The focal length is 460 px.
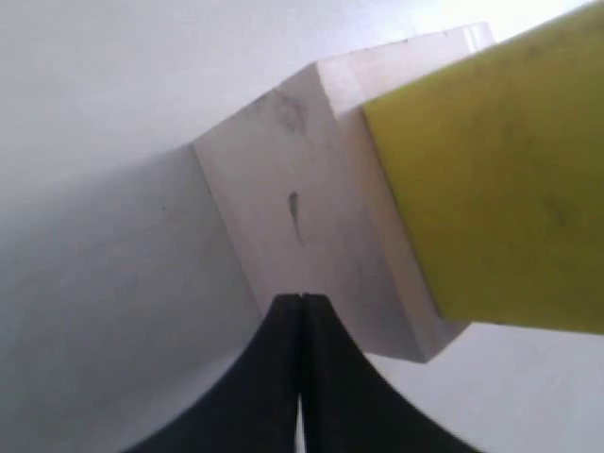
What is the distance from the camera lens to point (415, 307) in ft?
0.389

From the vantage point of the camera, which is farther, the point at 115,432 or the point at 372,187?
the point at 115,432

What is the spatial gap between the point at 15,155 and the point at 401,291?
0.393 feet

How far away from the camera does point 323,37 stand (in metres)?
0.220

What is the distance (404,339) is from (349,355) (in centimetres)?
4.1

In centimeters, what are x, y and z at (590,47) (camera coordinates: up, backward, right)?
(2.5, -7.3, 4.5)

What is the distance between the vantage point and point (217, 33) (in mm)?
188

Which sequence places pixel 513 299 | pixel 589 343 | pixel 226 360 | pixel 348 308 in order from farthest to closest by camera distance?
pixel 589 343 > pixel 226 360 > pixel 348 308 > pixel 513 299

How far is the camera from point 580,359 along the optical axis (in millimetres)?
311

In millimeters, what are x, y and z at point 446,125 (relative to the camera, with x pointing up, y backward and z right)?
(17, -98, 31)

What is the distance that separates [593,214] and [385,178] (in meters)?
0.045

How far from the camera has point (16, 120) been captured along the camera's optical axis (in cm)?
14.3

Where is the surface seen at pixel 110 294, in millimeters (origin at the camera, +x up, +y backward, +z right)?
(-29, -151, -61)

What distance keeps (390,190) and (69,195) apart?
0.330 feet

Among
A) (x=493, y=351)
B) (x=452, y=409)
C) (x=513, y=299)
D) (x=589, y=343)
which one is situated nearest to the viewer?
(x=513, y=299)

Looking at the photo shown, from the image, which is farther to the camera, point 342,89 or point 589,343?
point 589,343

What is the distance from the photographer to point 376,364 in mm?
211

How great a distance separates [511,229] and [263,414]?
0.211 feet

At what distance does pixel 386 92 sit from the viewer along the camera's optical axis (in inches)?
4.32

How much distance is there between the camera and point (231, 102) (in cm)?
18.7

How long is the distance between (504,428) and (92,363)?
0.719 ft

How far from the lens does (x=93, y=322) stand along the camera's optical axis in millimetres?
147

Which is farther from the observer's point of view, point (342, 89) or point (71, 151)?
point (71, 151)
